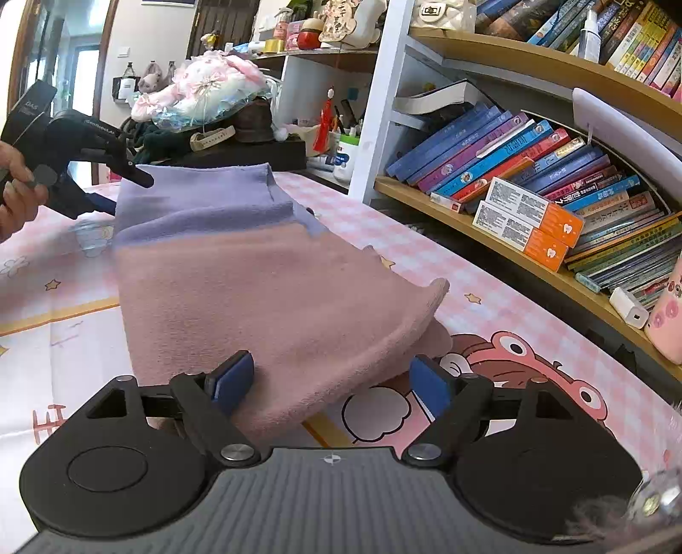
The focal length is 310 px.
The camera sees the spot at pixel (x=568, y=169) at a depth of 0.34m.
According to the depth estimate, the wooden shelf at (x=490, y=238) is 0.40m from the camera.
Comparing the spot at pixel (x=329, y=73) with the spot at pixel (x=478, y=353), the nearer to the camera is the spot at pixel (x=478, y=353).
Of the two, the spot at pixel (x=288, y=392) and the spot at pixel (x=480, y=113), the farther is the spot at pixel (x=480, y=113).
